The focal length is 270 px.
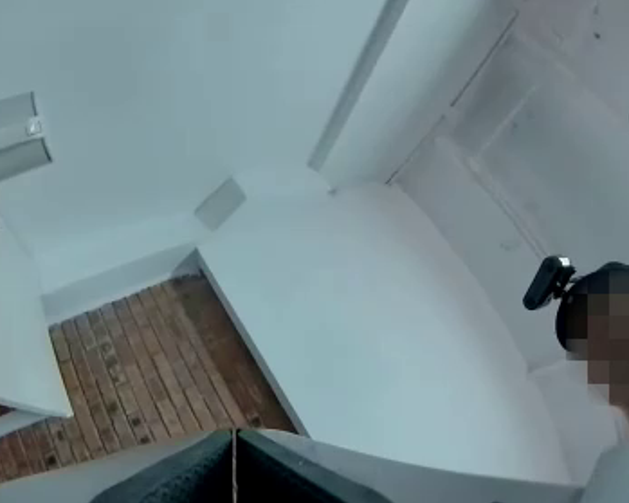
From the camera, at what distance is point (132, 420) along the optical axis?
2.081 ft

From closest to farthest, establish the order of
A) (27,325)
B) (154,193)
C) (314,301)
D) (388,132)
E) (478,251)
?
(27,325) → (154,193) → (314,301) → (388,132) → (478,251)

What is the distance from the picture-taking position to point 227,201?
1019 millimetres

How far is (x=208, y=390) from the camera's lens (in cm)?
82.3

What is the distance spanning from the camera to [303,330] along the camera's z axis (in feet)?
3.270

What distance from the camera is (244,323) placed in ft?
2.975

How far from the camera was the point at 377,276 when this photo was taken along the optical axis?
1.352m

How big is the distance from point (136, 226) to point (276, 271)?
0.583m

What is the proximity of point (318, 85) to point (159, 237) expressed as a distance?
2.658 feet

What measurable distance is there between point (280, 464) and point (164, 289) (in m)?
1.082

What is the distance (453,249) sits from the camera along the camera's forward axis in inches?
72.65

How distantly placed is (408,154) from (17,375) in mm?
2090

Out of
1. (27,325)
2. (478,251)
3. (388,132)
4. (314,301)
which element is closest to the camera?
(27,325)

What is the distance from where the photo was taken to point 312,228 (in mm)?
1347

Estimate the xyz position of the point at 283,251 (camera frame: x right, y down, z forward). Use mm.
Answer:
(-129, -2, 1180)

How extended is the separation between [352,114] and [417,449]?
135.6 centimetres

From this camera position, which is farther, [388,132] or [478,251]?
[478,251]

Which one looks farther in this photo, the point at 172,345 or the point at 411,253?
the point at 411,253

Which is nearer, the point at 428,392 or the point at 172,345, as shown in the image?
the point at 172,345

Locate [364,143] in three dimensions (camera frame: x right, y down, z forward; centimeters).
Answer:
(26.3, -53.7, 139.5)

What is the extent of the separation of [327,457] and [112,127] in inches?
32.01

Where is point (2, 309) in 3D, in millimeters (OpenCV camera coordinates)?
(-601, 90, 301)

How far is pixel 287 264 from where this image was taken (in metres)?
1.149
